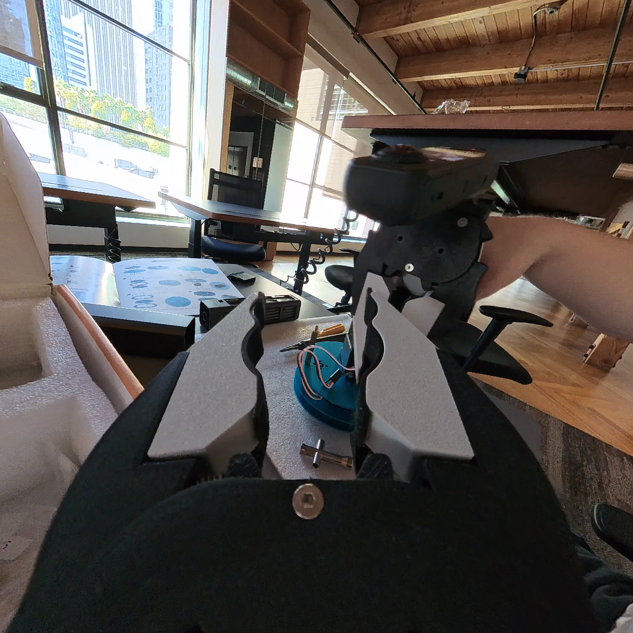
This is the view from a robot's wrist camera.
> checking depth order, pixel [381, 433] or pixel [525, 609] nearer the camera?
A. pixel [525, 609]
B. pixel [381, 433]
A.
> Could you estimate how far pixel [526, 11] is from the camera?
A. 309 centimetres
B. 630 centimetres
A.
> Is the gap between the camera and pixel [554, 198] smaller than 59 centimetres?
A. Yes
B. No
B.
> Camera distance of pixel [608, 413]?
A. 105 centimetres
B. 58 centimetres
C. 191 centimetres
D. 347 centimetres
C.
> Distance, pixel [608, 413] to pixel [381, 433]?
A. 285 centimetres
B. 159 centimetres
A.
> Camera distance of pixel [120, 167]?
A. 927 centimetres
B. 508 centimetres
C. 279 centimetres
C.
> Compute the depth of pixel [282, 37] in camera coordinates.
A. 468 centimetres
B. 307 centimetres
B.
